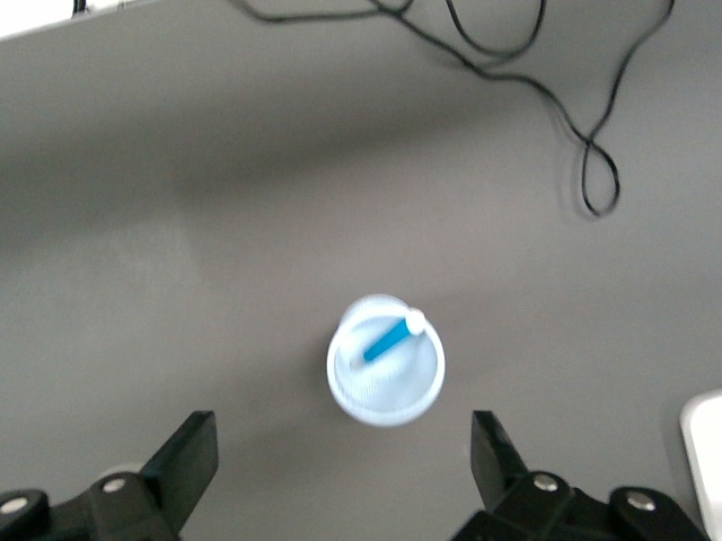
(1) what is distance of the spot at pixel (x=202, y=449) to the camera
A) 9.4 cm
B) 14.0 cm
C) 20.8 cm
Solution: B
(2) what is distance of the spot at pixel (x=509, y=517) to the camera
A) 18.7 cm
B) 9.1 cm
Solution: B
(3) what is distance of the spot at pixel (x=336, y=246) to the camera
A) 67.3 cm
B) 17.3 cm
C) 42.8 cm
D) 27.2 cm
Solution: C
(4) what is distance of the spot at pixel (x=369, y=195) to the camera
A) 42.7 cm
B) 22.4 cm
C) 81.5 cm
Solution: A
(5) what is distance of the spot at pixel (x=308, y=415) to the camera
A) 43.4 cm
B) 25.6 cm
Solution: A
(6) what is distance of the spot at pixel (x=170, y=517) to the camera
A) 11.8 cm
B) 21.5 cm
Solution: A
